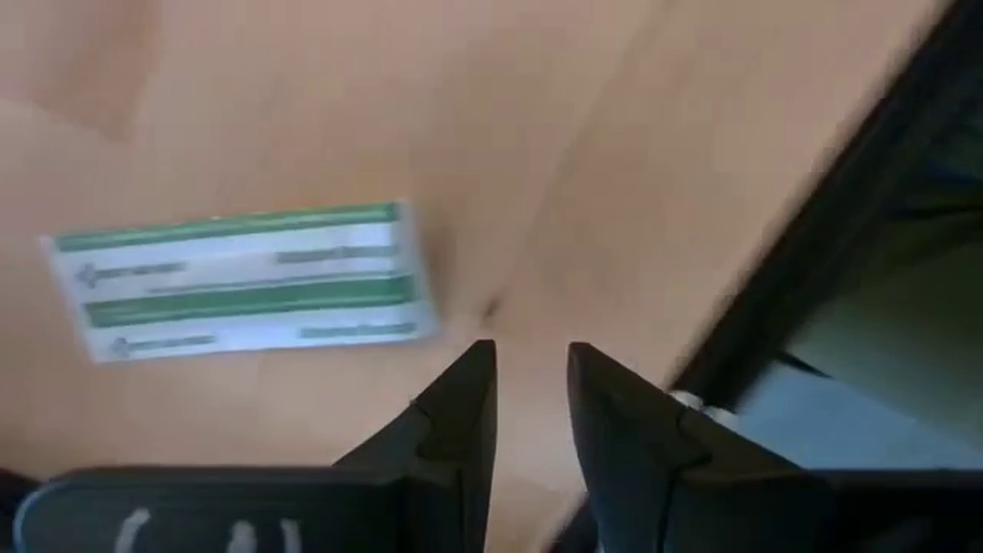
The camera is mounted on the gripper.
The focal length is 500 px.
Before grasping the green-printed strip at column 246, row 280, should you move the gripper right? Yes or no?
no
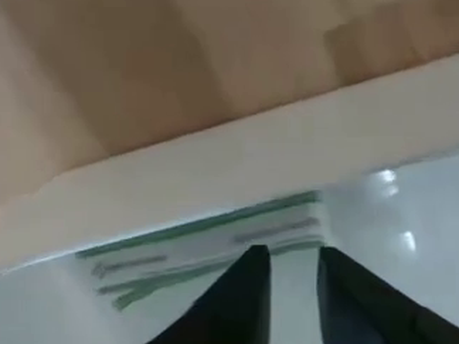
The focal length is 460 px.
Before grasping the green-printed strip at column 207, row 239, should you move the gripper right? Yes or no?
no
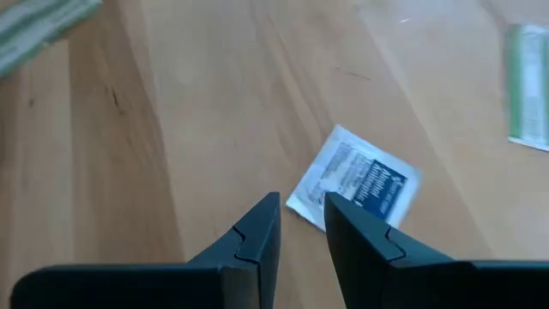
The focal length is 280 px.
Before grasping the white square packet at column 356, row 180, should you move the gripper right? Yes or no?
yes
